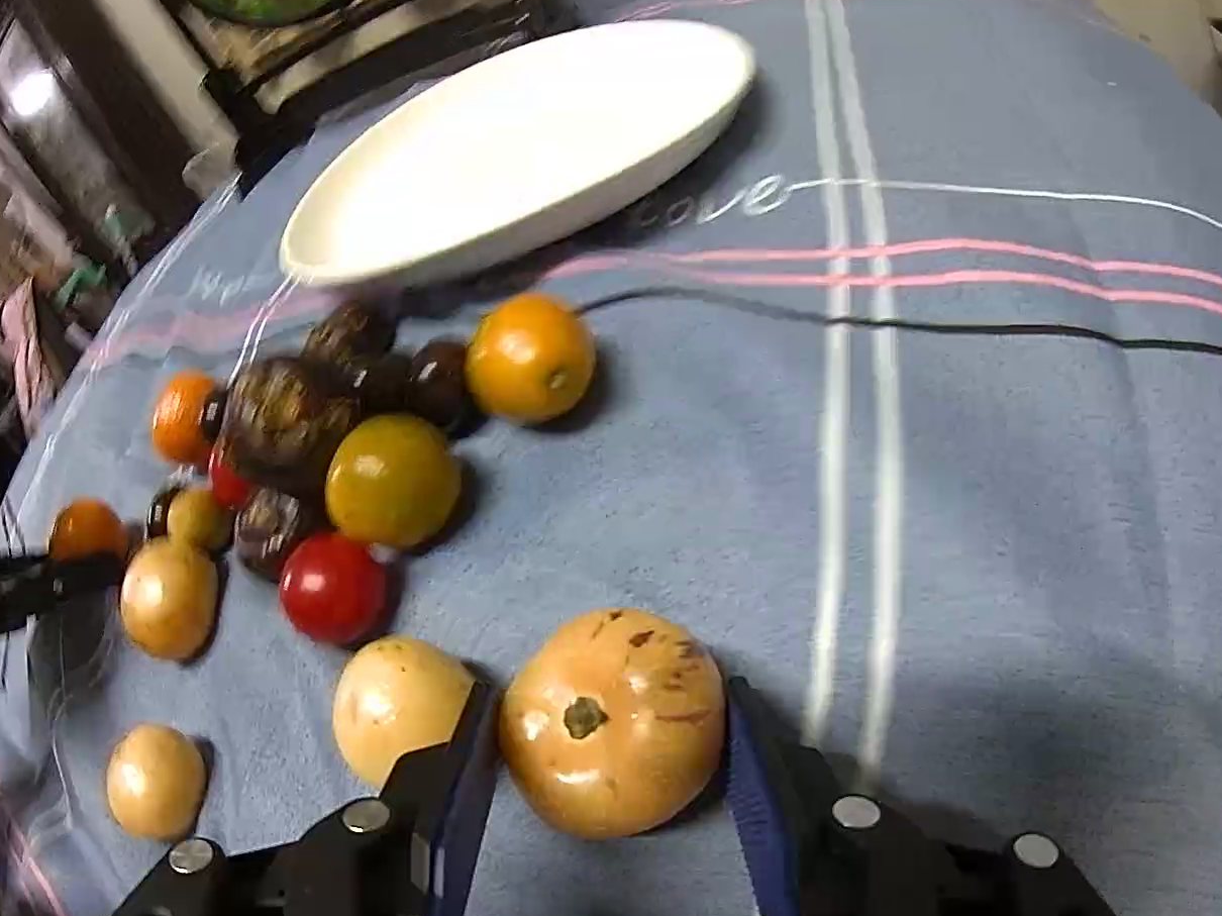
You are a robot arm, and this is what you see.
Give me the width of the tan speckled fruit, please. The tan speckled fruit has a width of 0.040 meters.
Which of these two is further from the camera: the tan speckled fruit, the plate? Of the tan speckled fruit and the plate, the one with the larger depth is the plate.
